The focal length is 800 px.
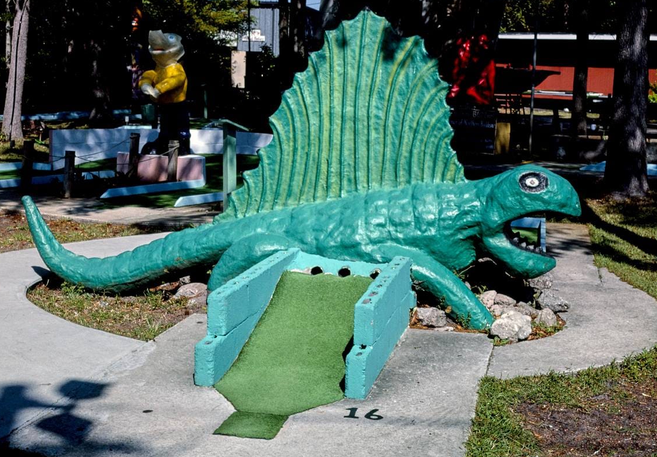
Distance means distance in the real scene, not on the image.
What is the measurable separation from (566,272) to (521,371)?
321 centimetres

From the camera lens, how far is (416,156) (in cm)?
652

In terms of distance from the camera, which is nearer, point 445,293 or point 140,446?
point 140,446

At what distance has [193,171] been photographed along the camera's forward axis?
564 inches

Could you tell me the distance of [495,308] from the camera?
6.58 m

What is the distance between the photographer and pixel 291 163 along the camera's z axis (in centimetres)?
680

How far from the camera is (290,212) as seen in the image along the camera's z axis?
673 cm

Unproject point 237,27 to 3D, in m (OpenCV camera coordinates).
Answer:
(-4.96, -10.97, 43.74)

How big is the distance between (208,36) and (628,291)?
3308 cm

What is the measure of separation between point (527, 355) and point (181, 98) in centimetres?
960

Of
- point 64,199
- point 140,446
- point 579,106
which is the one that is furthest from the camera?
point 579,106

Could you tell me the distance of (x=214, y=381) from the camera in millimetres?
5005

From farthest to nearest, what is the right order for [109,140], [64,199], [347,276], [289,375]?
[109,140]
[64,199]
[347,276]
[289,375]

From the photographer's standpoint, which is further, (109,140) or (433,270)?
(109,140)

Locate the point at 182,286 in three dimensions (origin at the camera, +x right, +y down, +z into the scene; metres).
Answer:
(-1.34, 0.53, 7.37)

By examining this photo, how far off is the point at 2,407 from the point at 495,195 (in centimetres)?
374

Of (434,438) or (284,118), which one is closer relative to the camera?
(434,438)

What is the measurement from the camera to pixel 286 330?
5632 millimetres

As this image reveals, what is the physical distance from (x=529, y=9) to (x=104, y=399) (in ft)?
182

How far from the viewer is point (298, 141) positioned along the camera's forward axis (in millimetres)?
6784

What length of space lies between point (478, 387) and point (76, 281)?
3.80 metres

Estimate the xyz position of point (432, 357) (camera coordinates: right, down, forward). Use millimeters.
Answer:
(719, 894, 5559)

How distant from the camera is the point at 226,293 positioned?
5.09 metres
